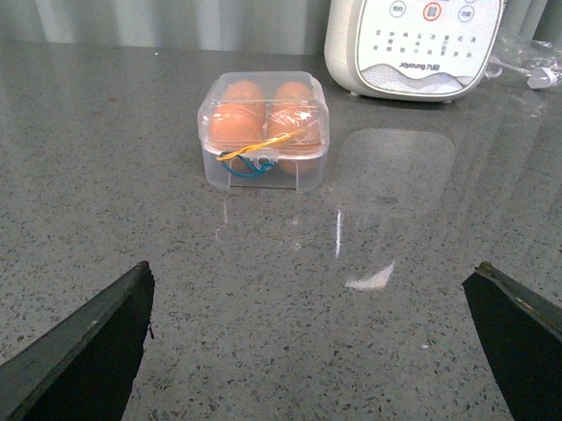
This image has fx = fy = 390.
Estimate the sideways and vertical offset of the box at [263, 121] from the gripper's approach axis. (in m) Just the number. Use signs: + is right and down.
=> [-0.017, 0.025]
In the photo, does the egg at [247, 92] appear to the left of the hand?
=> yes
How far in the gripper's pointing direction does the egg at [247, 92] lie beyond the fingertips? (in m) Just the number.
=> 0.236
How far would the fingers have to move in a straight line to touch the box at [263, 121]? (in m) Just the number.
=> 0.196
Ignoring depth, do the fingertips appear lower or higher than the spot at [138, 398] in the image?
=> higher
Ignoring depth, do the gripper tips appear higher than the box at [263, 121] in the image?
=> no
